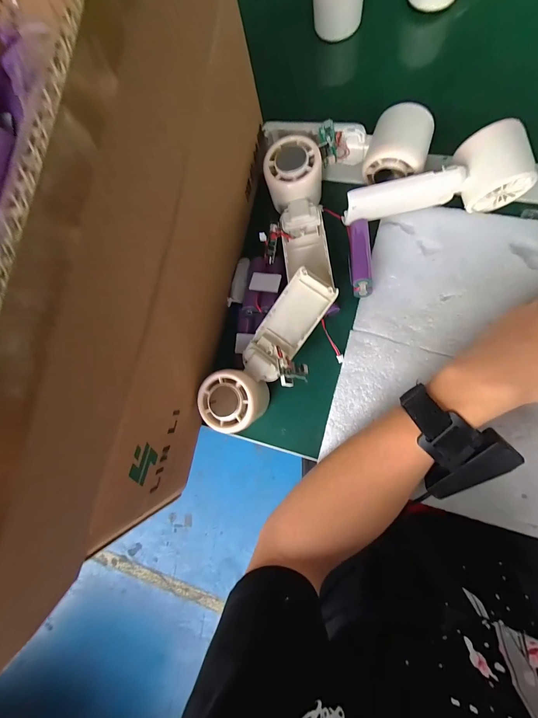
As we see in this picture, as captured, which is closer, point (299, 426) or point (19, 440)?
point (19, 440)

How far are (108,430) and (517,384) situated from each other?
0.258m

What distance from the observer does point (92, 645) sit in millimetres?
1076

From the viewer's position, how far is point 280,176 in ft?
0.980

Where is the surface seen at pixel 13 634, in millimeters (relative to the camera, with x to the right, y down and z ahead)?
(-101, 109, 122)

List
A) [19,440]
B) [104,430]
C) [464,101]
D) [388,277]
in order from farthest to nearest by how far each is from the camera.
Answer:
[464,101] → [388,277] → [104,430] → [19,440]

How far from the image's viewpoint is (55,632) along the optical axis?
41.72 inches

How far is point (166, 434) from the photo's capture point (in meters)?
0.242

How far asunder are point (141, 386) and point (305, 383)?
0.570 feet

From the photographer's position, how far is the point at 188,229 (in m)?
0.201

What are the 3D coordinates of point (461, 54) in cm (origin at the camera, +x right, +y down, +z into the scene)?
(27.8, -44.0, 44.4)

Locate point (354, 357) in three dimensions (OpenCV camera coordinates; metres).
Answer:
(0.085, -0.001, 0.305)

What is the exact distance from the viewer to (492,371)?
0.714ft

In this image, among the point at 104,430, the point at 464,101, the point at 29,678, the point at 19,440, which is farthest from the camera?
the point at 29,678

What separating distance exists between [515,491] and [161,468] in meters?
0.302

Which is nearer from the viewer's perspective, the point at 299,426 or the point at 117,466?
the point at 117,466

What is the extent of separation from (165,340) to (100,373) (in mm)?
68

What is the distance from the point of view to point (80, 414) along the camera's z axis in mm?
129

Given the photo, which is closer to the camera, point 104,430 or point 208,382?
point 104,430

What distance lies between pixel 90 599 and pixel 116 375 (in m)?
1.369

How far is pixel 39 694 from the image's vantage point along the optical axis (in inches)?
40.35

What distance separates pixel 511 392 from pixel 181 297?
0.772 feet

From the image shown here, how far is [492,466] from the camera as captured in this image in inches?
9.60
